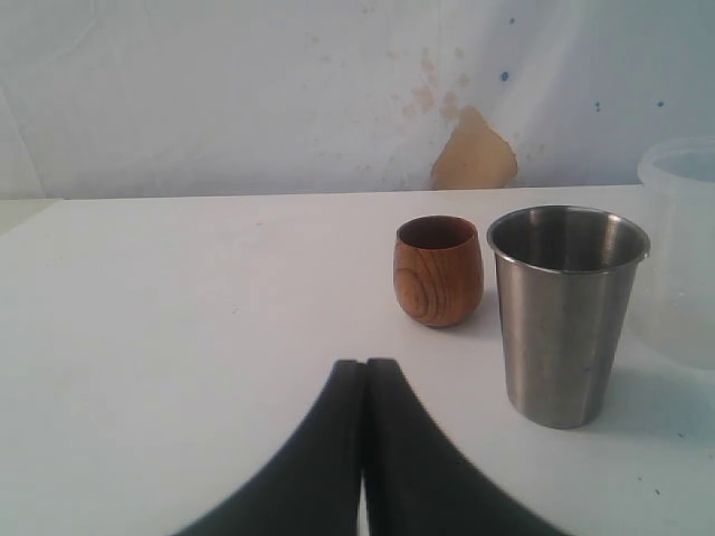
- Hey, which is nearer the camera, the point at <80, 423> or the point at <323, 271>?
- the point at <80, 423>
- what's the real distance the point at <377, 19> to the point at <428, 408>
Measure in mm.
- ~474 millimetres
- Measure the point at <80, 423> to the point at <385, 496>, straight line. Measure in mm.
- ~383 millimetres
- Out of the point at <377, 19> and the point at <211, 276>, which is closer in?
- the point at <211, 276>
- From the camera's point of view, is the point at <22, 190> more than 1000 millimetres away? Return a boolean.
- false
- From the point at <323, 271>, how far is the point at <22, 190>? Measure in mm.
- ~561 millimetres
